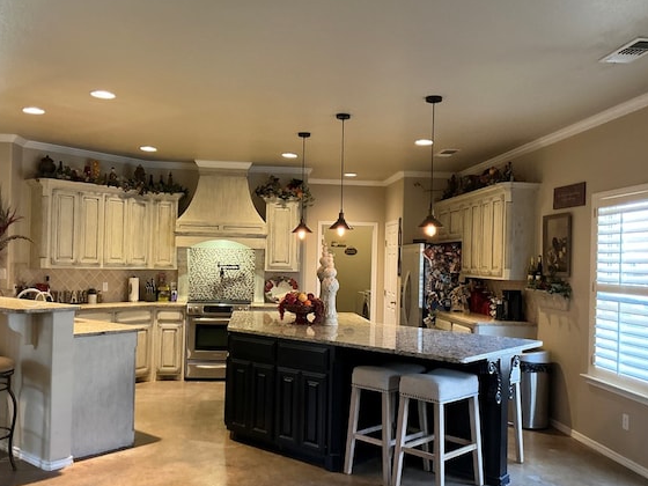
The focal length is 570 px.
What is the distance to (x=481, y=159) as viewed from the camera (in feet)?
22.2

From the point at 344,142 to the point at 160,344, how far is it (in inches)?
130

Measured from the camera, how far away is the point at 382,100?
4.40 meters

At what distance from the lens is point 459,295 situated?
7.16m

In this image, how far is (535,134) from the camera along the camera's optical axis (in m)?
5.48

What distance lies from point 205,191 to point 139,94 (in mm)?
2946

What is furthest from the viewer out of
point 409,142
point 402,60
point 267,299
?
point 267,299

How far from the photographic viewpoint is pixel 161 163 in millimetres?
7467

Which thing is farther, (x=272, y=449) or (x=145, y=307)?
(x=145, y=307)

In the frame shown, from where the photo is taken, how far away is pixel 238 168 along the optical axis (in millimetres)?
7379

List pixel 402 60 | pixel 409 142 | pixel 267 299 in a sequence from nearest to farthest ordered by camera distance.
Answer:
pixel 402 60 → pixel 409 142 → pixel 267 299

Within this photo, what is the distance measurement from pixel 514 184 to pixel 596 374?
196 cm

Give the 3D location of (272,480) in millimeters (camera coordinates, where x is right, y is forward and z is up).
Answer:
(-347, 3816, -1604)

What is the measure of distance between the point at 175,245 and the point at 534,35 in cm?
521

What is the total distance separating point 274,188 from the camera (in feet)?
24.5

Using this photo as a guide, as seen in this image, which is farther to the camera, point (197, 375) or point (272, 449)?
point (197, 375)

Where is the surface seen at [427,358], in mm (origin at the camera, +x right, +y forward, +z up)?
(637, 3516, -709)

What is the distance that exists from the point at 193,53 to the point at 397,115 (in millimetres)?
1950

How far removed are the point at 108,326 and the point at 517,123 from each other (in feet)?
12.7

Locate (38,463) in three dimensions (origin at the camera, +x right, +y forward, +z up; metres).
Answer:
(-2.00, 3.93, -1.55)

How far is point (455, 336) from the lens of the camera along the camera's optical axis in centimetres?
436

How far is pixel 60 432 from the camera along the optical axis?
156 inches
